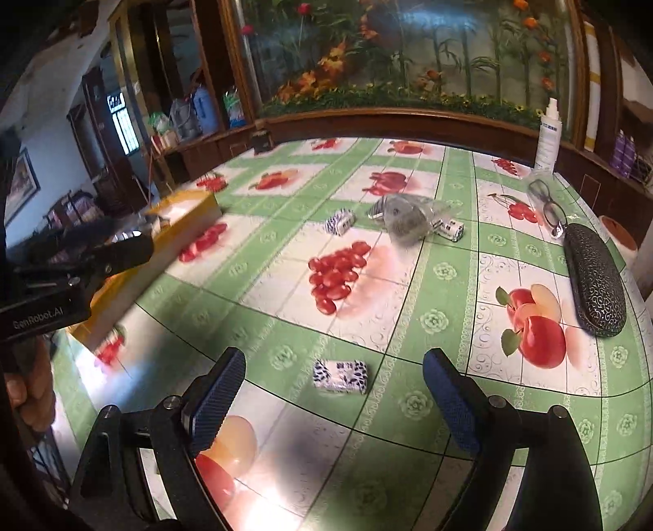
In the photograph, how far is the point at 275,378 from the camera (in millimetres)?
169

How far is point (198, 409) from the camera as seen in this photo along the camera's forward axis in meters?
0.065

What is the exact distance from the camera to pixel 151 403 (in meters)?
0.158

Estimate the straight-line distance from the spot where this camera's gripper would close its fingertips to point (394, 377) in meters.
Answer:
0.058

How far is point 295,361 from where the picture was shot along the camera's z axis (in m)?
0.177

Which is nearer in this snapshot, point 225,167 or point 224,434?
point 224,434

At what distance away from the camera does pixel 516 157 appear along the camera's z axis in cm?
83.4

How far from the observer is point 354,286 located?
219 millimetres

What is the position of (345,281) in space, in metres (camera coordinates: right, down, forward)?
(0.011, 0.000, 0.225)

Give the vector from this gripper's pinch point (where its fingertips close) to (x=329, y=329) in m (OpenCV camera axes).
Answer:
(-0.004, 0.001, 0.063)

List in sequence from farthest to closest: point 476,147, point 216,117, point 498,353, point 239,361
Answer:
point 216,117 → point 476,147 → point 498,353 → point 239,361

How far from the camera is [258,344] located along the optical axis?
19.1 centimetres

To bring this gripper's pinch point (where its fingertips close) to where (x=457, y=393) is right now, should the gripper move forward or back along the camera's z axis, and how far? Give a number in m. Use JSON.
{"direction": "back", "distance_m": 0.055}

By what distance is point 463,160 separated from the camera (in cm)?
39.5

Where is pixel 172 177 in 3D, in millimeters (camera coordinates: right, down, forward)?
(-1408, -907, 1738)

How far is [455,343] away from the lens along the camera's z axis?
16.7cm

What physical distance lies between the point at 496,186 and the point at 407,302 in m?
0.284

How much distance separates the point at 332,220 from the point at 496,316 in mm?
191

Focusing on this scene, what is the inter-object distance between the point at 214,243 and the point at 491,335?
32.8 cm

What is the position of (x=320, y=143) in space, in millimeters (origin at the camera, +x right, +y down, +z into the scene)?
(-31, -341, 557)

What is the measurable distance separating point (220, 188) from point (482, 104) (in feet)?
3.805

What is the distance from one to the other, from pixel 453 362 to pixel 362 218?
19.5 cm

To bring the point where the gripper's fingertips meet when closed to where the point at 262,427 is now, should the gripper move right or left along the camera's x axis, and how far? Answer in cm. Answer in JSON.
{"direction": "left", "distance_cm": 4.8}

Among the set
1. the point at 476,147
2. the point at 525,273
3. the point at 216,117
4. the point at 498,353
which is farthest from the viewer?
the point at 216,117

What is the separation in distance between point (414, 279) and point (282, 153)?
1.621ft

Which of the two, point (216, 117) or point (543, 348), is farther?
point (216, 117)

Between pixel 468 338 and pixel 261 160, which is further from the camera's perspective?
pixel 261 160
